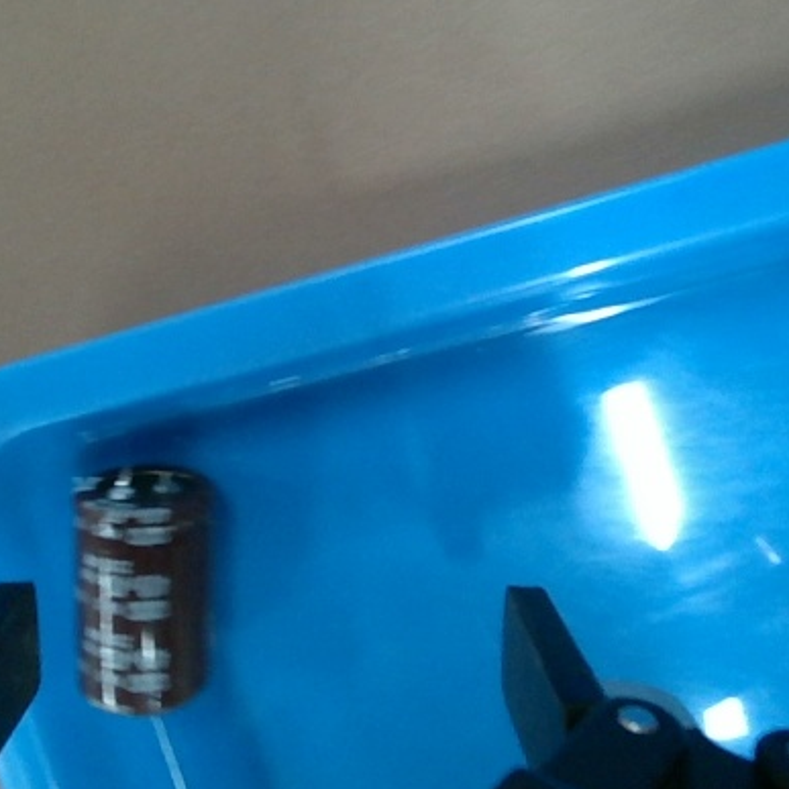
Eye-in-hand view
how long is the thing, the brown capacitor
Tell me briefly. At full length, the brown capacitor measures close to 5.1 centimeters.
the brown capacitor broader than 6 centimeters no
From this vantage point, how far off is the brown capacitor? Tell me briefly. From where the picture was taken, the brown capacitor is about 15.8 centimeters away.
